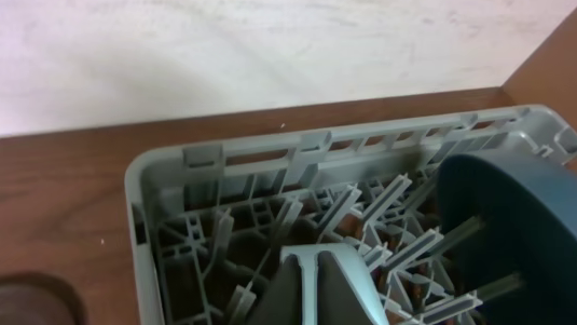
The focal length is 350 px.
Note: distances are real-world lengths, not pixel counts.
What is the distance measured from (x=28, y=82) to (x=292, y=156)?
232 mm

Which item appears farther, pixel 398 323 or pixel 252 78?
pixel 252 78

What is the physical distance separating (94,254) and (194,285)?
0.09m

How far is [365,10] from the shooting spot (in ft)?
1.20

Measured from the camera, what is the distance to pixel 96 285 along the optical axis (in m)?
0.28

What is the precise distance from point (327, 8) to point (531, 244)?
277 millimetres

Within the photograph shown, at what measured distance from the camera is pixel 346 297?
6.8cm

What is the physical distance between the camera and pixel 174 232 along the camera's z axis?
0.995ft

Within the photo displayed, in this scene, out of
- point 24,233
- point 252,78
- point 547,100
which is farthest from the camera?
point 547,100

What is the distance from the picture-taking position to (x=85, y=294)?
278 millimetres

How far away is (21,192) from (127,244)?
0.341ft

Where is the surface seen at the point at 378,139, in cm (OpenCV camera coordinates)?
(9.0, -2.3, 34.8)

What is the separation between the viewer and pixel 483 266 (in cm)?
30.7

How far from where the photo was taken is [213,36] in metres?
0.33

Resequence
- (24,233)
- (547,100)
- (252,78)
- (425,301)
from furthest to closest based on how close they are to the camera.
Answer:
(547,100) > (252,78) > (425,301) > (24,233)

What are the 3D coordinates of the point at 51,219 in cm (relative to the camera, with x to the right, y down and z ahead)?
(-20.1, 4.8, 30.4)

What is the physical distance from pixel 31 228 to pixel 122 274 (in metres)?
0.09

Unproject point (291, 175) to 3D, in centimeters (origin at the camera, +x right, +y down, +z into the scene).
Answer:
(0.4, 1.2, 33.5)

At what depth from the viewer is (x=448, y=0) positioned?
398 millimetres

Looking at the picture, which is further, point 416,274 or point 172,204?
point 416,274

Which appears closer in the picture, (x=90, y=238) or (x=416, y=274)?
(x=90, y=238)

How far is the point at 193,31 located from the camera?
0.32m

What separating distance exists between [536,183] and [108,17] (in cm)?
32.5
